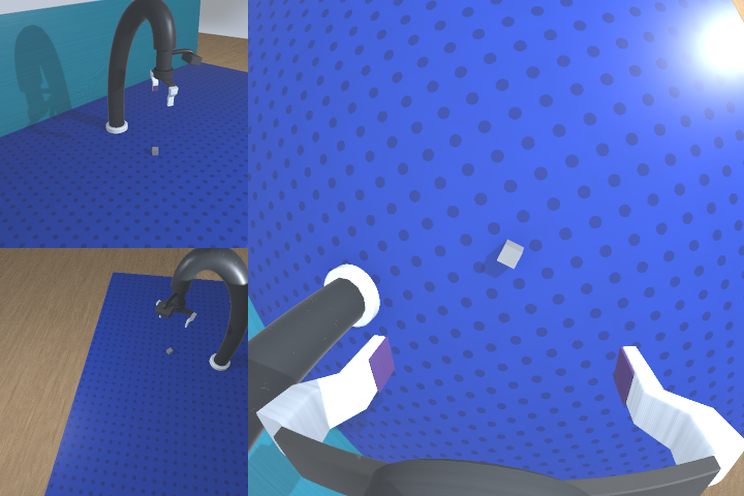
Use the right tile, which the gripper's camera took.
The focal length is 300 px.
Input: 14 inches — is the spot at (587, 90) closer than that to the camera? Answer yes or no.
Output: Yes.
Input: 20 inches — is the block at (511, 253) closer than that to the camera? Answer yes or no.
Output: Yes.
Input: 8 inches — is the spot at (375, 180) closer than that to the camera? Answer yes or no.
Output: No.
